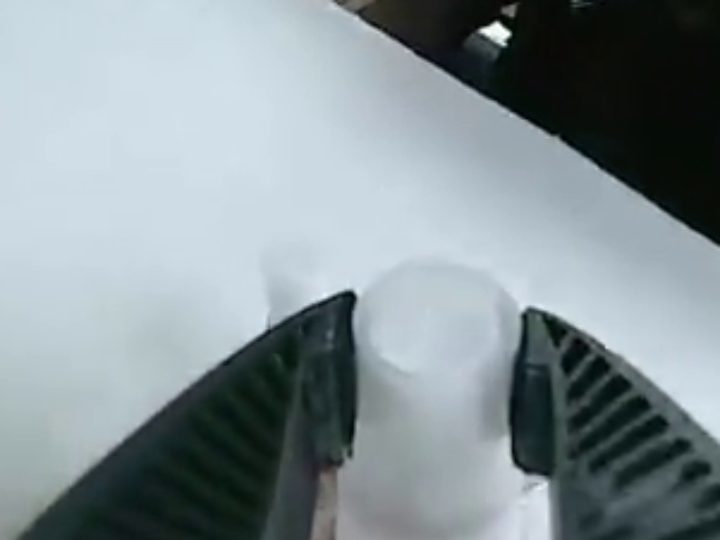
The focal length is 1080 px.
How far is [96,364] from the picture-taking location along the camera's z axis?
42.0 centimetres

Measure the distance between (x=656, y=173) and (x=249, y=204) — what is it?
0.27 m

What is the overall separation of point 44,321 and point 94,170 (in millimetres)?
83

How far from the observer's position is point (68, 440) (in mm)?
398

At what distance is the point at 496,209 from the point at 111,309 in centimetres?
18.6

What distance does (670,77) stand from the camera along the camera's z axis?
592mm

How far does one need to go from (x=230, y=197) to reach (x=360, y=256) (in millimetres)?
64

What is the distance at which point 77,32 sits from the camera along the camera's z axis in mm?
544

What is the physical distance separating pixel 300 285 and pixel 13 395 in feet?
0.39

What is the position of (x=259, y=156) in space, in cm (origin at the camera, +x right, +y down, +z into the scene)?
(-4.7, -5.3, 51.0)

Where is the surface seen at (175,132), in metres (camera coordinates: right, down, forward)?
(-0.086, -0.064, 0.511)

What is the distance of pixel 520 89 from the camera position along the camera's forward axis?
2.213 ft

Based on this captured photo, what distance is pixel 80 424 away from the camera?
1.324 ft

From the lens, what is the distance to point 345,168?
51.7 centimetres

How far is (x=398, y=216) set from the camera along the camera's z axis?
0.50 metres

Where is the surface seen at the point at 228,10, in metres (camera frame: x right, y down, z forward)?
(-0.071, -0.140, 0.581)

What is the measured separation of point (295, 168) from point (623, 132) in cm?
22.9

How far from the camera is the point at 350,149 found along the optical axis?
0.53m
